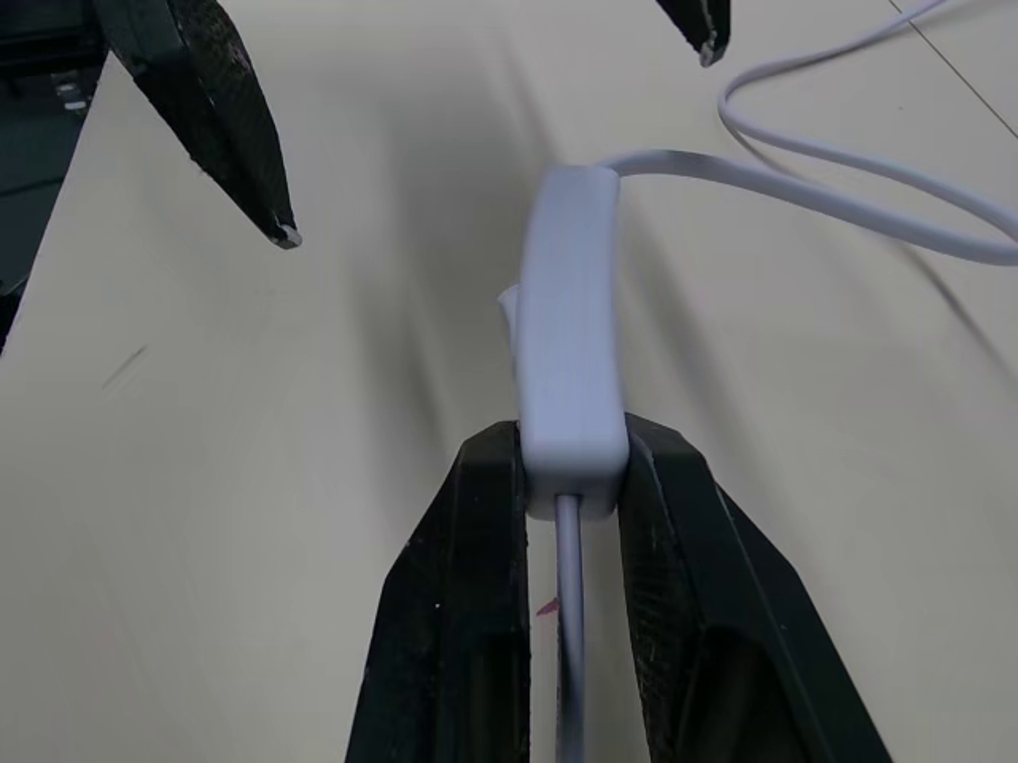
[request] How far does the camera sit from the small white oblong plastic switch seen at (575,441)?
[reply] 8.0 cm.
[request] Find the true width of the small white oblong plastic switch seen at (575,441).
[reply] 1.4 cm.
